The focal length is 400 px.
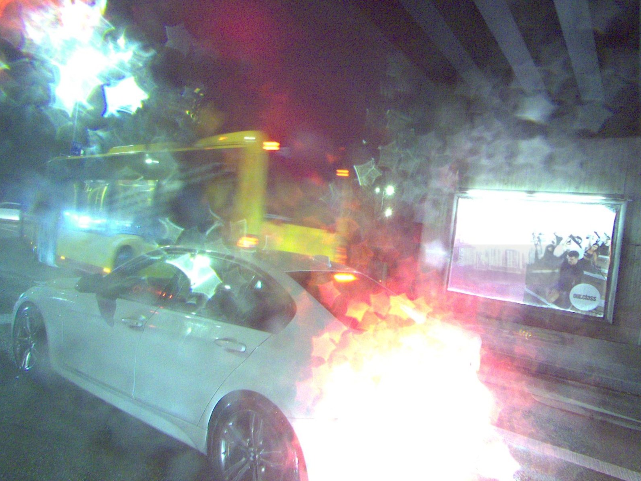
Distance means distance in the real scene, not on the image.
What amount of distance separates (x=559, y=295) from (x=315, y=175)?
22.6 ft

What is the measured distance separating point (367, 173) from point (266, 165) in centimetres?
3296

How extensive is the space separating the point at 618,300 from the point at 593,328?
832 mm

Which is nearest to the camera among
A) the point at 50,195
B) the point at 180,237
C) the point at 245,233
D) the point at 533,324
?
the point at 245,233

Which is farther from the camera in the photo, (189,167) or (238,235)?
(189,167)

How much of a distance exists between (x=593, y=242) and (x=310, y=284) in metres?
8.99

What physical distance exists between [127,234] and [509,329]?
28.0 feet

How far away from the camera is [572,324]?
9176 mm

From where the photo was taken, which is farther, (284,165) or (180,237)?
(180,237)

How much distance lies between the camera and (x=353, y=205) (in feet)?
24.6

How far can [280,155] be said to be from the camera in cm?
584

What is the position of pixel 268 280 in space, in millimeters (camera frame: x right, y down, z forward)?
(-334, 248, 2552)

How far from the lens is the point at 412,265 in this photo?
1367 cm

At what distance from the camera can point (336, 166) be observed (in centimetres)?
690

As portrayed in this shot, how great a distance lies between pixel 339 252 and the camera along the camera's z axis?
723cm

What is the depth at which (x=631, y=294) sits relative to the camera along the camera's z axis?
865cm

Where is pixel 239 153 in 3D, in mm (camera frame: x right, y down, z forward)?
(-1227, -1261, 6074)

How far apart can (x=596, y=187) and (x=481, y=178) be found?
2636 mm

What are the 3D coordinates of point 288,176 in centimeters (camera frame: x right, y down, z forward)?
(-48, -92, 600)

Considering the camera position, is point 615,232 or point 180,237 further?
point 615,232

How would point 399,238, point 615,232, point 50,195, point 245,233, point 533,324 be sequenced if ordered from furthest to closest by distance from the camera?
point 399,238 → point 50,195 → point 533,324 → point 615,232 → point 245,233

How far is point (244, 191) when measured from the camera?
605cm

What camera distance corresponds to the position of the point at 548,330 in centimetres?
926
